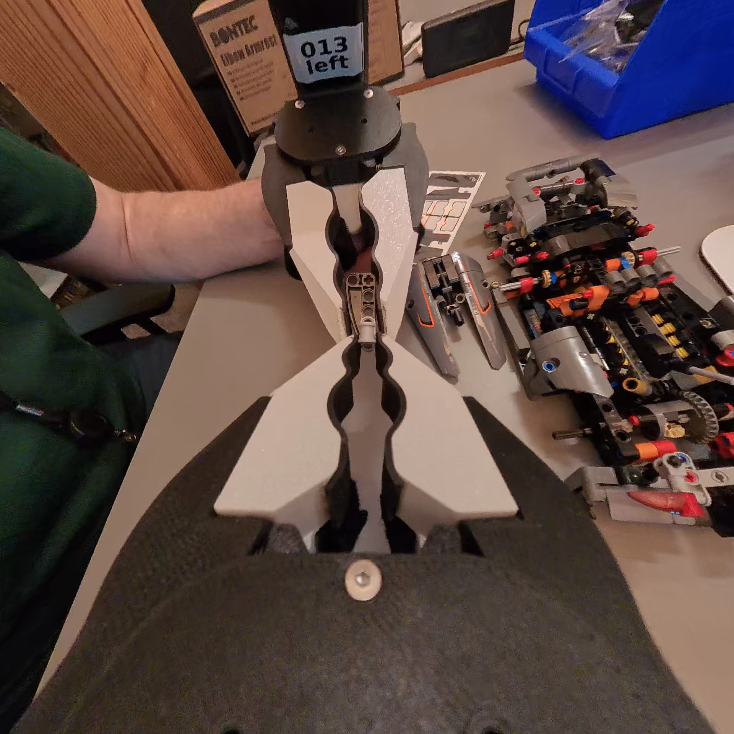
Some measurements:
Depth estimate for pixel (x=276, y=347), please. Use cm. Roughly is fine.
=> 29 cm
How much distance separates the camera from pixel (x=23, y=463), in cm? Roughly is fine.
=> 21 cm
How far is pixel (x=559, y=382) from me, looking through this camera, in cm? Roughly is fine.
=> 17 cm
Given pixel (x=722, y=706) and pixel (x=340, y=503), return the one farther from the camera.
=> Pixel (x=722, y=706)
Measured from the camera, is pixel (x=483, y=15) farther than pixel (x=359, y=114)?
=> Yes
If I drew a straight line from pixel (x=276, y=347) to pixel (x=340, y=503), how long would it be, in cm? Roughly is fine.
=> 23 cm
